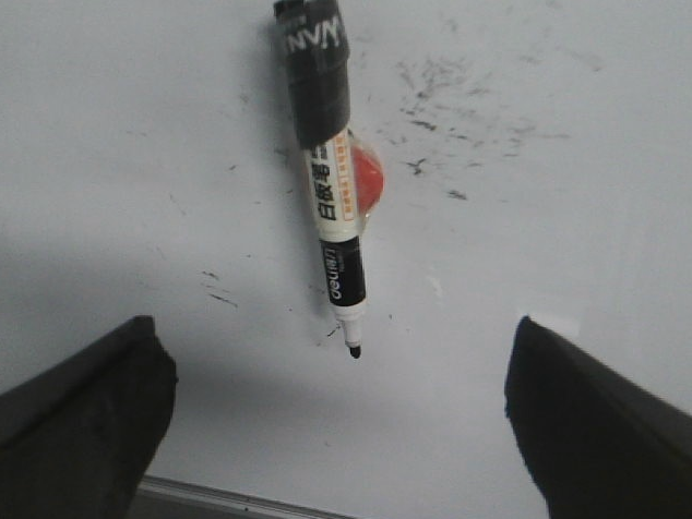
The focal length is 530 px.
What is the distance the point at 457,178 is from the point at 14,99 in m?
0.169

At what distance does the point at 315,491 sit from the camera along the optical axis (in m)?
0.307

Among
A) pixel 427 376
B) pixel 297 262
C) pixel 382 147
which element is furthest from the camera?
pixel 427 376

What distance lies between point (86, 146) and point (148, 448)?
145 millimetres

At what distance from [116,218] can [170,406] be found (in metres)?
0.134

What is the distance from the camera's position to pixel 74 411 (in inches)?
3.07

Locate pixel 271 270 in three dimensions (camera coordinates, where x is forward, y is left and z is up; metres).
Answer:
(0.229, 0.032, -0.005)

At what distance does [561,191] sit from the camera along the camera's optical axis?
0.644 feet

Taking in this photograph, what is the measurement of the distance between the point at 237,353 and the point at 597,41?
0.194 m

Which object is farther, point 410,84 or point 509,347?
point 509,347

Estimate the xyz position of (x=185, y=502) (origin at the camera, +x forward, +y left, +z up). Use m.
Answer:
(0.324, 0.095, -0.142)

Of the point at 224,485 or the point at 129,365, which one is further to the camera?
the point at 224,485

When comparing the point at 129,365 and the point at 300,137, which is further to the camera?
the point at 300,137

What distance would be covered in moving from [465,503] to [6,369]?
250 millimetres

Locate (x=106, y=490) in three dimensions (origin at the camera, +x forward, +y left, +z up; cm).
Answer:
(8.9, 3.9, -3.7)

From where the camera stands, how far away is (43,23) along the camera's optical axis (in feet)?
0.607

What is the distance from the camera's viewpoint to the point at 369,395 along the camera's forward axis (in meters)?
0.261

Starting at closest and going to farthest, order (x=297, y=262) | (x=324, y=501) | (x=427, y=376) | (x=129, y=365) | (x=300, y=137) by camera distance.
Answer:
(x=129, y=365)
(x=300, y=137)
(x=297, y=262)
(x=427, y=376)
(x=324, y=501)

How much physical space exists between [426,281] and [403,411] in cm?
7.7

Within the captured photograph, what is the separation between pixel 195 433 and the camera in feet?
0.953

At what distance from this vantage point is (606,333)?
0.742 ft

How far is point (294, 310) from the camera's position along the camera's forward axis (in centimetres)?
23.8

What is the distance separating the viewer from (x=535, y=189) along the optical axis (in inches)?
7.75
